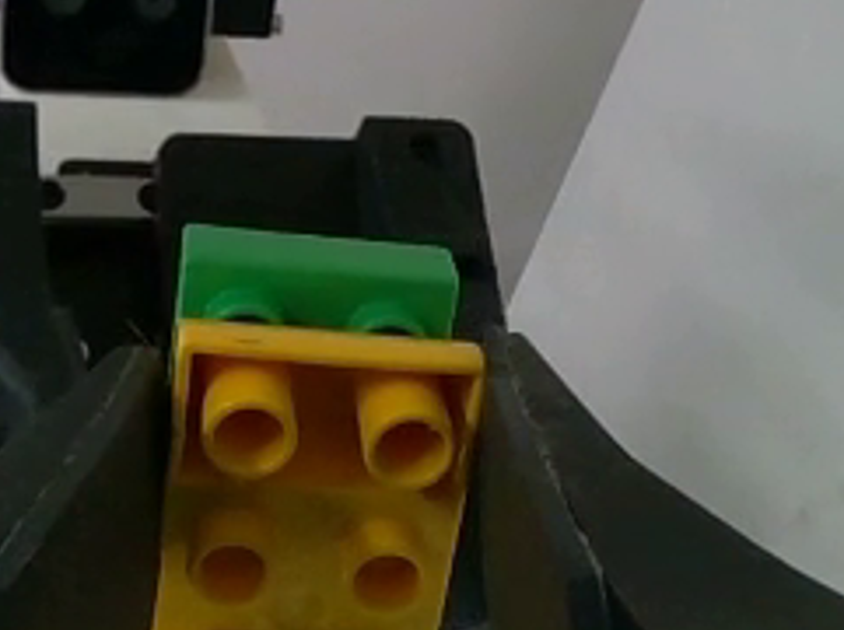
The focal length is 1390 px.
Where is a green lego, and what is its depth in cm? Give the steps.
Position in the image: (239, 274)
Opposite edges: (180, 271), (455, 291)
Size in the image = √((455 − 180)² + (291 − 271)²) = 276 px
Actual size ≈ 3.1 cm
Depth = focal length × actual size / size in the image = 1390 × 3.1 / 276 = 15.6 cm
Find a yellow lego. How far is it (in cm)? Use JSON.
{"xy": [316, 484], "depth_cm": 14.8}
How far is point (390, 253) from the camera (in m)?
0.161
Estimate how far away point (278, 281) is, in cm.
15.6
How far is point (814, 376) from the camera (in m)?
0.453
